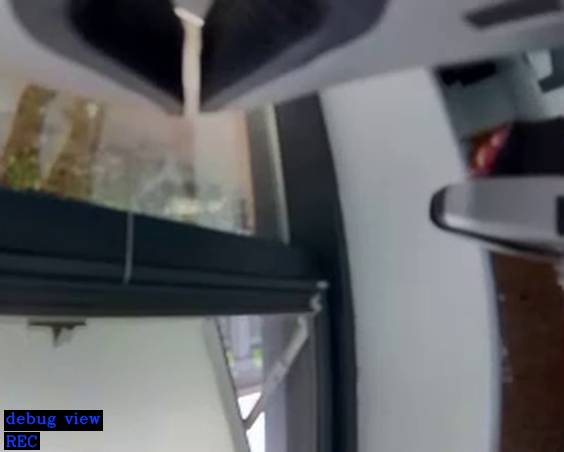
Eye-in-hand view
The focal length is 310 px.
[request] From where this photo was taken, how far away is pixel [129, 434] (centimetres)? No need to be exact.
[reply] Looks like 46 cm.
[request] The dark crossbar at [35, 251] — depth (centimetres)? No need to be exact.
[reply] 23 cm or so.
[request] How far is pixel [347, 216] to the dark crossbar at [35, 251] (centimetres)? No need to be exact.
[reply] The distance is about 58 cm.
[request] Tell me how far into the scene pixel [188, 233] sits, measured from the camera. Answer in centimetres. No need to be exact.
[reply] Estimated at 39 cm.
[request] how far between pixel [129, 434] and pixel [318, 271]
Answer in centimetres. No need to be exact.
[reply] roughly 50 cm
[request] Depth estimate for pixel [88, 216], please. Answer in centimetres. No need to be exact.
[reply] It's about 29 cm away.
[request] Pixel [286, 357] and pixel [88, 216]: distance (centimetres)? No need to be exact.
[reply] Around 49 cm.
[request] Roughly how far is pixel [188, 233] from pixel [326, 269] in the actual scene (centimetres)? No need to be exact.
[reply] I get 33 cm.
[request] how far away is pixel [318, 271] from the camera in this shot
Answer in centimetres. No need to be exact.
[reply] It's about 62 cm away.
